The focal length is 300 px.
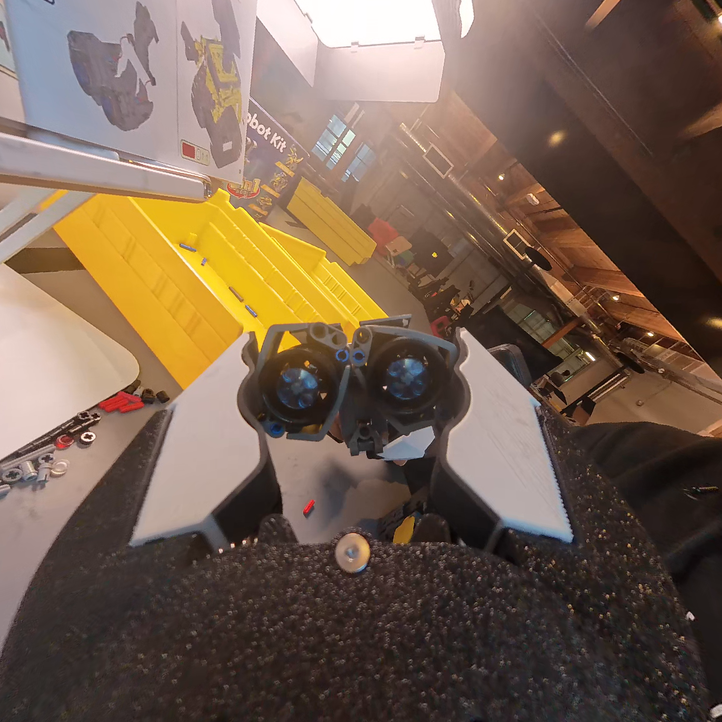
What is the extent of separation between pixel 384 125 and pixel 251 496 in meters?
5.75

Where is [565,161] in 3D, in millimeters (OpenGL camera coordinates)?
(2182, 2126, -3228)

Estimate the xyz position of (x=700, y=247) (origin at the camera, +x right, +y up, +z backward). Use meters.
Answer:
(3.525, 1.175, -3.150)

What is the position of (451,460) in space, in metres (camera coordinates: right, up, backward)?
(0.022, -0.024, -0.073)

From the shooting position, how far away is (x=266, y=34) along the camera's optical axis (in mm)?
438

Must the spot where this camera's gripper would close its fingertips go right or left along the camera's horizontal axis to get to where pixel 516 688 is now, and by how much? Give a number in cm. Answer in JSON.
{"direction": "right", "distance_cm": 2.0}

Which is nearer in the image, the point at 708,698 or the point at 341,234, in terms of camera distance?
the point at 708,698

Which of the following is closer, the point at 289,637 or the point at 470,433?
the point at 289,637

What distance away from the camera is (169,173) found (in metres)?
0.16

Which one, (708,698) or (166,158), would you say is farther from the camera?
(708,698)

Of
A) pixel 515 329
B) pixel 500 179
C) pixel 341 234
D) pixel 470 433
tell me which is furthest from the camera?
pixel 500 179

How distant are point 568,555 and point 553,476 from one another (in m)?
0.02

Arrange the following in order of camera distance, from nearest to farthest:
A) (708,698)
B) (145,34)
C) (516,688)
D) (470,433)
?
1. (516,688)
2. (470,433)
3. (145,34)
4. (708,698)

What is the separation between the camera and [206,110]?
19.1 centimetres

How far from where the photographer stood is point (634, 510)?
30.6cm

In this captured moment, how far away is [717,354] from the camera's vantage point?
3.75 meters

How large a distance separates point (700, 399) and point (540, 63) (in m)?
4.96

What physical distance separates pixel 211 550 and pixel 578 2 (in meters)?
4.25

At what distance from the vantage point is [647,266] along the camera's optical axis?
11.528 ft

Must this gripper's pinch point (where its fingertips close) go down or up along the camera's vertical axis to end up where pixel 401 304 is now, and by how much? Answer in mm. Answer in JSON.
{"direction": "up", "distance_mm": 205}

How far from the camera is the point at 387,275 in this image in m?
1.47

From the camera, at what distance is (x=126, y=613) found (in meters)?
0.05

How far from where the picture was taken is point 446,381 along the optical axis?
12.0 centimetres

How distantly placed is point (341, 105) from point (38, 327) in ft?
2.07

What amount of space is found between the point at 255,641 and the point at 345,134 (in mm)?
5113

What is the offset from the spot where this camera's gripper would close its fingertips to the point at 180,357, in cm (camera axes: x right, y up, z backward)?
(-16.0, -1.2, -11.7)

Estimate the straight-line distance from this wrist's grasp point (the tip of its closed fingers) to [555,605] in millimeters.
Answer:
122
